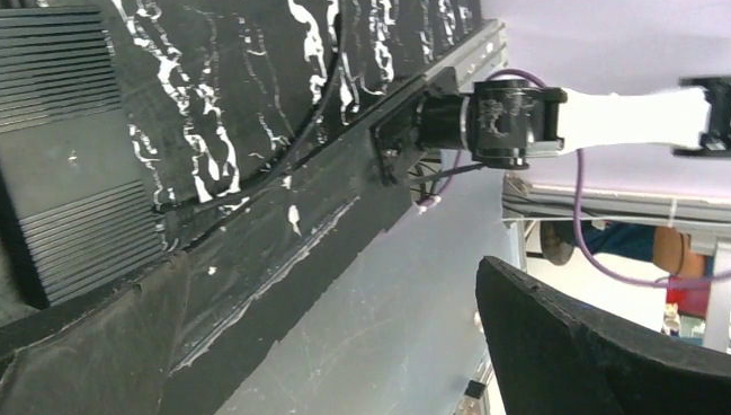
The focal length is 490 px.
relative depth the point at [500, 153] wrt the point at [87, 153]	9.8in
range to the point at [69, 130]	8.8in
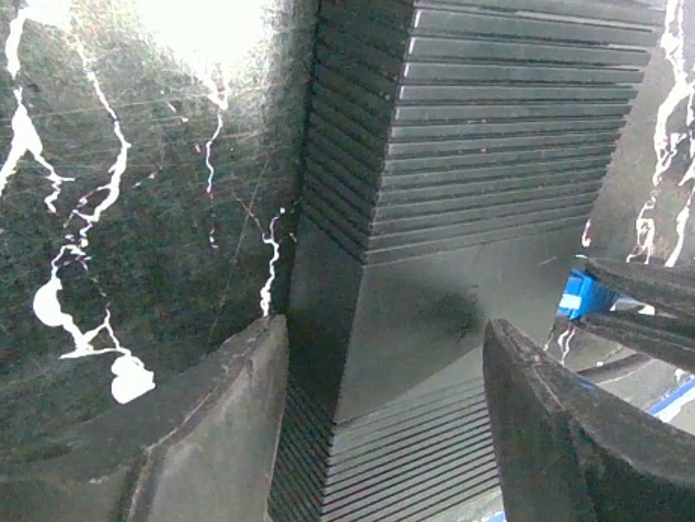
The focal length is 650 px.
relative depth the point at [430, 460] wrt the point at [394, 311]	1.3in
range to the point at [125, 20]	4.1in
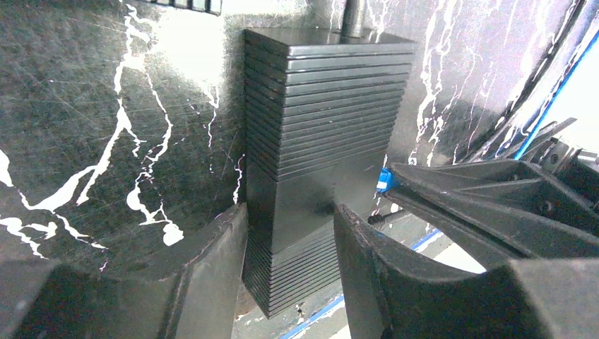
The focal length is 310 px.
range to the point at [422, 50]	6.7in
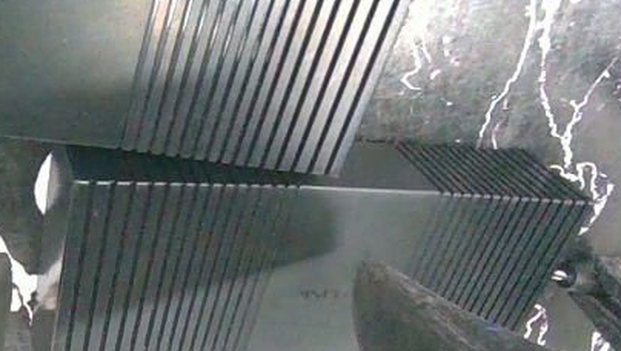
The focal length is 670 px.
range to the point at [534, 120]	8.1in
